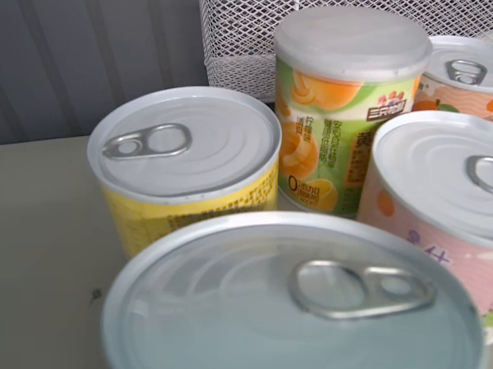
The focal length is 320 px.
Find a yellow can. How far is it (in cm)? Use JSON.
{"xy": [183, 161], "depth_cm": 12.1}
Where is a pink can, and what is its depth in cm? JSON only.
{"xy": [475, 200], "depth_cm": 10.8}
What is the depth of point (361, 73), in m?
0.13
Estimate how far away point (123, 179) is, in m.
0.11
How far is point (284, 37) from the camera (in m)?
0.15
